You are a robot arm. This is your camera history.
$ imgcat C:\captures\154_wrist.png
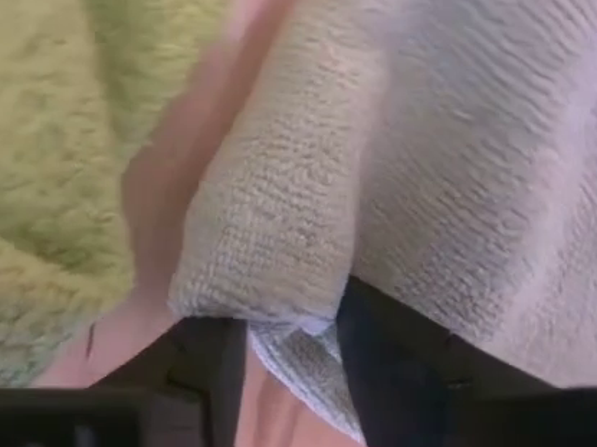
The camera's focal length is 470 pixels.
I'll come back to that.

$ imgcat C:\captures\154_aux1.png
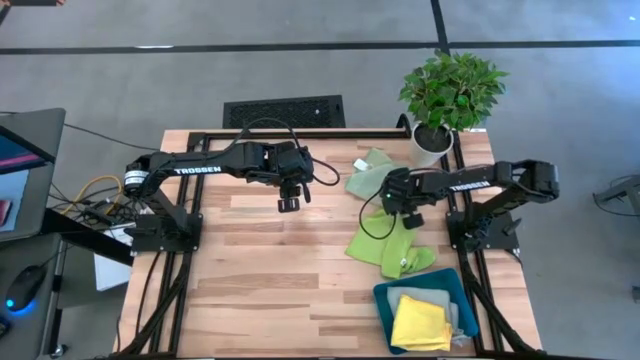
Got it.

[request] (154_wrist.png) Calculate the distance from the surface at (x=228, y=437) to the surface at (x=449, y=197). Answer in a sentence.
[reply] The vector from the surface at (x=228, y=437) to the surface at (x=449, y=197) has a length of 6.8 centimeters.
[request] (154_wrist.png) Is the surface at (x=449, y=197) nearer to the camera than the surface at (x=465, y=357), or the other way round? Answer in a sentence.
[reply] Of the two, the surface at (x=465, y=357) and the surface at (x=449, y=197), the one nearest the camera is the surface at (x=465, y=357).
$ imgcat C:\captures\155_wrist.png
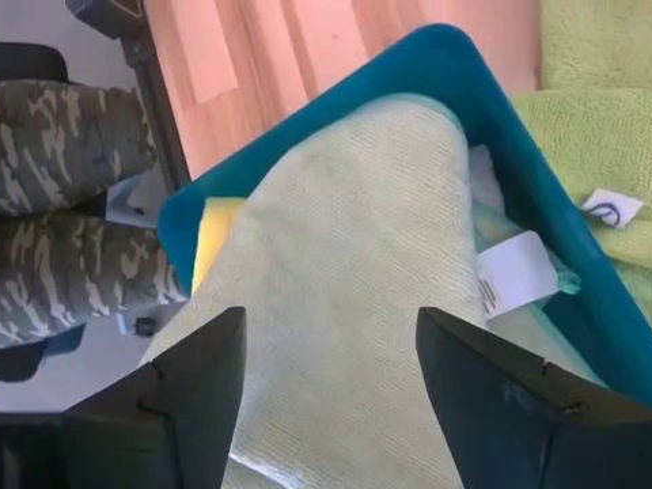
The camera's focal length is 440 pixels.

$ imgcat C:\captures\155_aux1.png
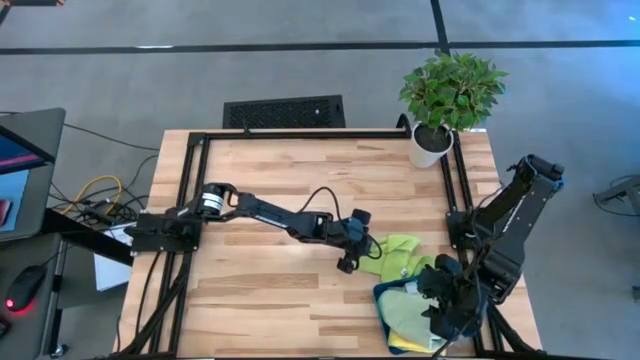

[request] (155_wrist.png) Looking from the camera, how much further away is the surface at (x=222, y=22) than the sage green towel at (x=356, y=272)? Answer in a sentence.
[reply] The camera's distance to the surface at (x=222, y=22) is greater than its distance to the sage green towel at (x=356, y=272) by 9.3 centimeters.
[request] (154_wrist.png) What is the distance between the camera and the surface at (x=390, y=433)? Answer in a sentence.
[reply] The distance from the camera to the surface at (x=390, y=433) is 7.8 centimeters.
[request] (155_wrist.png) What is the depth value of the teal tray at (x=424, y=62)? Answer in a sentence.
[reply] The teal tray at (x=424, y=62) appears at a camera distance of 22.3 centimeters.
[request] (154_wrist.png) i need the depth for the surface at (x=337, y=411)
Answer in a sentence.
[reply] The estimated depth of the surface at (x=337, y=411) from the camera is 10.2 centimeters.
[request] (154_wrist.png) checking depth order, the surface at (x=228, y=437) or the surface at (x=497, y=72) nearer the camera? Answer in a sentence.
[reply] Of the surface at (x=228, y=437) and the surface at (x=497, y=72), the shallower in depth is the surface at (x=228, y=437).
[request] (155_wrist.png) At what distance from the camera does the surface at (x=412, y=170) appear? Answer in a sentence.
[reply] The distance between the lens and the surface at (x=412, y=170) is 21.1 centimeters.
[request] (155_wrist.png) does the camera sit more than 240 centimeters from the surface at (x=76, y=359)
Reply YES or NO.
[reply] NO
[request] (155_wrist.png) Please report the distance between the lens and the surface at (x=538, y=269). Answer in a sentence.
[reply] The distance between the lens and the surface at (x=538, y=269) is 23.6 centimeters.
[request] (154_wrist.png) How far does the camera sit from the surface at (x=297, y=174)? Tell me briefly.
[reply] The depth of the surface at (x=297, y=174) is 8.7 centimeters.
